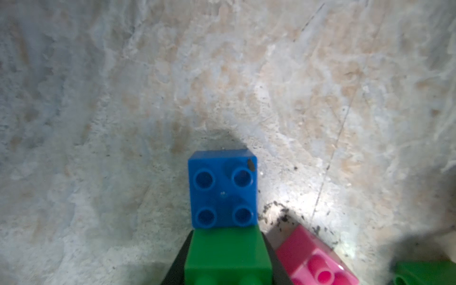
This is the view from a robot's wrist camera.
Image-space vertical direction of the pink studded plastic brick at [313, 258] relative to the blue square four-stud plastic brick at [223, 189]: up or down? Answer in JSON.
=> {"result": "down"}
What sideways direction in this view does the pink studded plastic brick at [313, 258] need to be moved for it to be in line with the gripper? Answer in JSON.
=> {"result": "left"}
Taking the pink studded plastic brick at [313, 258] as the fixed target, in which direction, right or left, must the blue square four-stud plastic brick at [223, 189] travel within the frame? Answer in JSON.
=> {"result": "right"}
